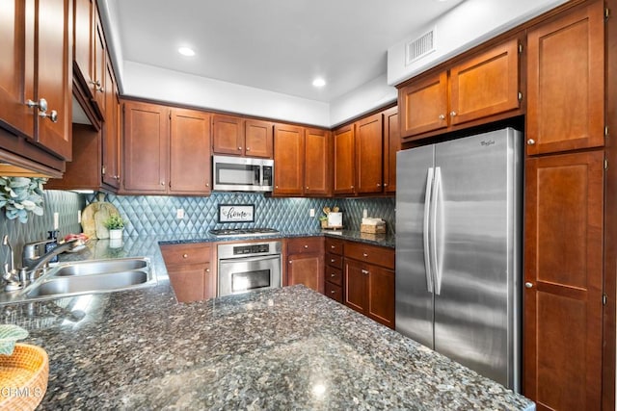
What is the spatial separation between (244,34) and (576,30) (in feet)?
6.91

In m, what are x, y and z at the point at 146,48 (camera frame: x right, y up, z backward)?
(-1.41, 1.37, -2.59)

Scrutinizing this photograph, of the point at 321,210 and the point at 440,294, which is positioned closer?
the point at 440,294

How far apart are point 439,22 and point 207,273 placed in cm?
296

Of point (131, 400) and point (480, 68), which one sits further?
point (480, 68)

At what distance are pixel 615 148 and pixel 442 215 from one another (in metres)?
0.89

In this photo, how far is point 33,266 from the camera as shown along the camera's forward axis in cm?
136

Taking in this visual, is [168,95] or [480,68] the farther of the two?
[168,95]

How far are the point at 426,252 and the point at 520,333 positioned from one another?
693 mm

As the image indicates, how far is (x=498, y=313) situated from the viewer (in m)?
1.74

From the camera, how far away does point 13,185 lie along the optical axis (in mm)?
1317

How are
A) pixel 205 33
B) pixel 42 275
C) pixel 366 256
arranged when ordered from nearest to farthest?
1. pixel 42 275
2. pixel 205 33
3. pixel 366 256

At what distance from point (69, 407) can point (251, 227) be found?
330cm

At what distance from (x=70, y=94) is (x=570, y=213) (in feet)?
7.32

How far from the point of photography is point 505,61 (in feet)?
6.00

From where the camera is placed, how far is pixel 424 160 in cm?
218

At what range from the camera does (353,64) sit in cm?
285

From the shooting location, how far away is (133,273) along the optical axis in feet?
5.73

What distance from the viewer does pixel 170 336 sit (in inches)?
32.1

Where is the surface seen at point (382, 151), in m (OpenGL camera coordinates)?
(0.78, 0.57, -3.12)

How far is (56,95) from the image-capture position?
81cm

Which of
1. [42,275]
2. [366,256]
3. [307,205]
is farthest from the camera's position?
[307,205]

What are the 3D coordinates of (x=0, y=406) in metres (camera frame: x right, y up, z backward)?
(-0.44, -0.29, -0.43)
